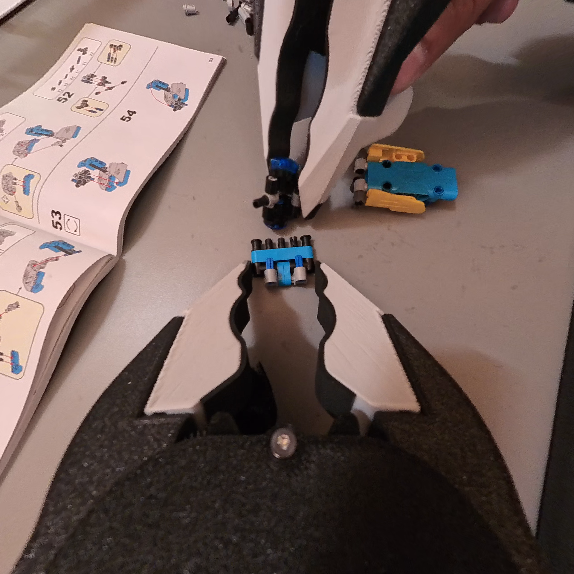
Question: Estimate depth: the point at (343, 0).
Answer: 8.3 centimeters

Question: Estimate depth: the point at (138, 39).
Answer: 20.2 centimeters

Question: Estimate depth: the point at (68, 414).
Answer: 13.5 centimeters

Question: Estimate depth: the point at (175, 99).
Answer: 18.6 centimeters

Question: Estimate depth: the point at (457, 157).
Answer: 17.5 centimeters

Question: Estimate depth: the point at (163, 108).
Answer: 18.3 centimeters

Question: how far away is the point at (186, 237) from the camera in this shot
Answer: 16.1 centimeters

